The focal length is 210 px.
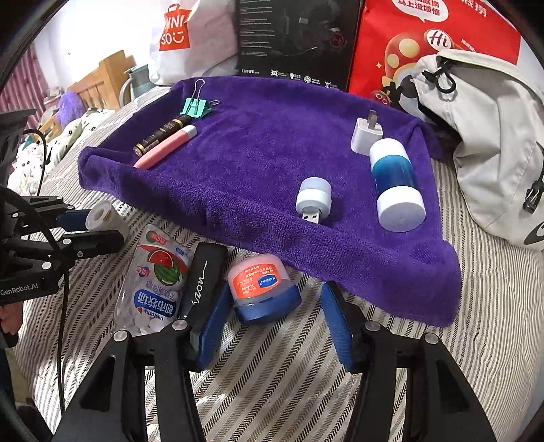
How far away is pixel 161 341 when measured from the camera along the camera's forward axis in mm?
62

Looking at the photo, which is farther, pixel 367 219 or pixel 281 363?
pixel 367 219

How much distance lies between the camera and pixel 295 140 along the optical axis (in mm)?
194

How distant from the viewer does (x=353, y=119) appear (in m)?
0.212

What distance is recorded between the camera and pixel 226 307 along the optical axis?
0.334 feet

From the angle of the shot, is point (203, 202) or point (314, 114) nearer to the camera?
point (203, 202)

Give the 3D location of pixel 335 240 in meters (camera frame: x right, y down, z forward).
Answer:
(0.028, 0.004, 0.099)

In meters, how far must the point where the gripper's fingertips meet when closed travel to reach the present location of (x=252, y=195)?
0.071

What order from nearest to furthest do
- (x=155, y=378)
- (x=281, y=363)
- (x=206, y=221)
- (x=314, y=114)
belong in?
(x=155, y=378)
(x=281, y=363)
(x=206, y=221)
(x=314, y=114)

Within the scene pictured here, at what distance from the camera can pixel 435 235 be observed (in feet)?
0.338

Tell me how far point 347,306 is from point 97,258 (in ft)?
0.628

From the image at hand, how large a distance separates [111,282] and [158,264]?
0.231ft

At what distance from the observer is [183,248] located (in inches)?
4.70

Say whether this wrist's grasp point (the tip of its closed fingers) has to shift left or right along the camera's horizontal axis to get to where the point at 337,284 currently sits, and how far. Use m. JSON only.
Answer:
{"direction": "right", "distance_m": 0.032}

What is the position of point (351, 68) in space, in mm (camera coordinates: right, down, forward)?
(111, -241, 224)

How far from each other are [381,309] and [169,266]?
129mm

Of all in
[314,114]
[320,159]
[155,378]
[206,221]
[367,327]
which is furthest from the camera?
[314,114]

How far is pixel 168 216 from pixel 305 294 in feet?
0.366

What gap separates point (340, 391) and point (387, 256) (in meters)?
0.081

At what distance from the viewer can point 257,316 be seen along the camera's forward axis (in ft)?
0.327

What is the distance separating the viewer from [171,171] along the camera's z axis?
173 mm

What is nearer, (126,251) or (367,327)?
(367,327)

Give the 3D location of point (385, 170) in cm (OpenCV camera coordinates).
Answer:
(8.0, -4.5, 13.4)

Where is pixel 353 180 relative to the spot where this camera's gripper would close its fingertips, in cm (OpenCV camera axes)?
(6.4, -7.9, 3.6)

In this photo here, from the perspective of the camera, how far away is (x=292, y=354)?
0.336ft

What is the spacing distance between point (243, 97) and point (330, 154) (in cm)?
15.6

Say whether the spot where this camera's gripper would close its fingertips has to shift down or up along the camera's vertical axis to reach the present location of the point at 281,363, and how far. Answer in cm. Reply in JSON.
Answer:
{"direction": "down", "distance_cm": 3.7}
